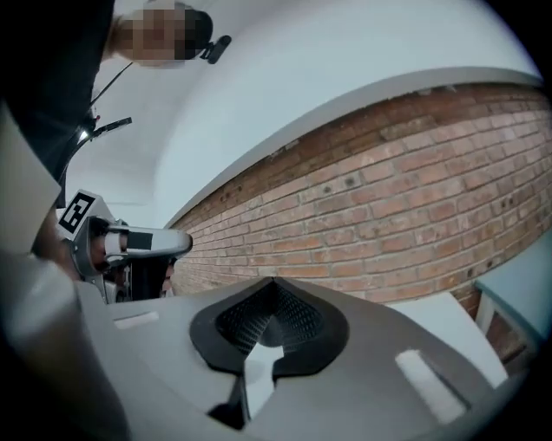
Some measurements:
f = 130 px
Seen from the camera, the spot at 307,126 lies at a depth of 391 millimetres.
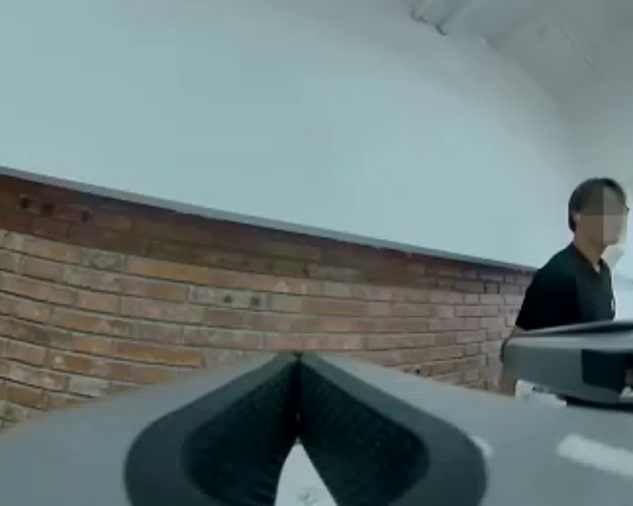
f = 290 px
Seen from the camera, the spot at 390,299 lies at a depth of 1097 millimetres.
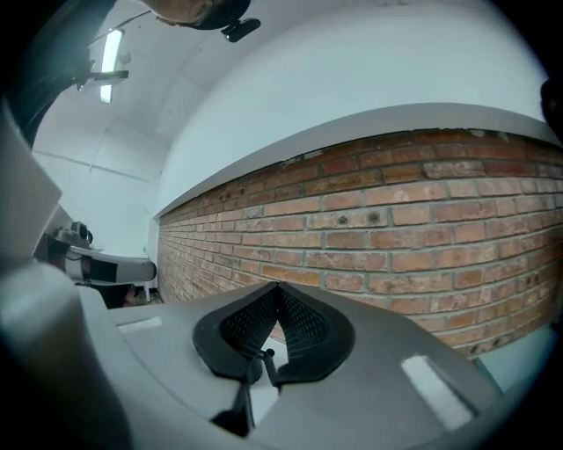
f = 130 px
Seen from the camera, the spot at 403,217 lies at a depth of 264 millimetres.
